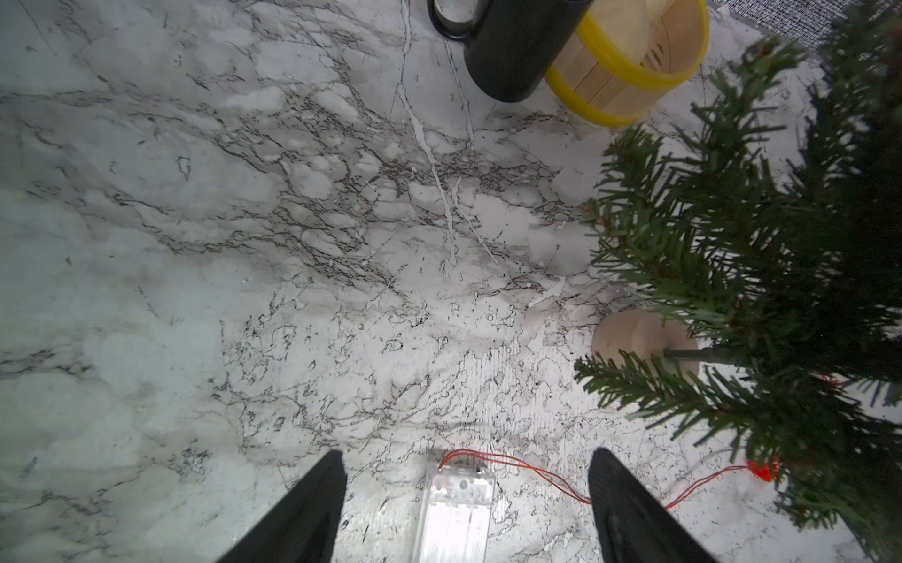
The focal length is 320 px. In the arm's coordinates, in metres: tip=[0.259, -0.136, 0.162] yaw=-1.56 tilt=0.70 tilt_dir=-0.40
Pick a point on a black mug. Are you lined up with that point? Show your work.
Black mug: pixel (515, 36)
Where the gripper would land if lowered straight down: (396, 392)
Offset right in the picture: about 0.074 m
Offset up in the picture: about 0.247 m
Picture right, in the arm's axes = (cos(yaw), sin(yaw)) = (cos(-1.56), sin(-1.56)) = (0.011, -1.000)
Picture up, in the arm's axes = (-sin(yaw), cos(yaw)) = (1.000, 0.011)
Move = offset right * picture right + offset up * picture up = 0.074 * (0.011, -1.000) + 0.247 * (1.000, 0.011) = (0.248, -0.071) m
Target = tip + move = (0.259, -0.136) + (0.248, -0.071) = (0.507, -0.207) m
Length of the move = sqrt(0.248^2 + (-0.071)^2) = 0.258 m
Lined up (within 0.02 m)? 0.258 >= 0.02, so no
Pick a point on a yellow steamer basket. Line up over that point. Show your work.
Yellow steamer basket: pixel (606, 87)
Where the gripper would land if lowered straight down: (396, 392)
Offset right in the picture: about 0.177 m
Offset up in the picture: about 0.249 m
Picture right, in the arm's axes = (cos(yaw), sin(yaw)) = (cos(-1.56), sin(-1.56)) = (0.011, -1.000)
Picture up, in the arm's axes = (-sin(yaw), cos(yaw)) = (1.000, 0.011)
Move = offset right * picture right + offset up * picture up = 0.177 * (0.011, -1.000) + 0.249 * (1.000, 0.011) = (0.251, -0.174) m
Target = tip + move = (0.259, -0.136) + (0.251, -0.174) = (0.510, -0.310) m
Length of the move = sqrt(0.251^2 + (-0.174)^2) = 0.305 m
Lined up to begin with (within 0.02 m)? 0.305 >= 0.02, so no
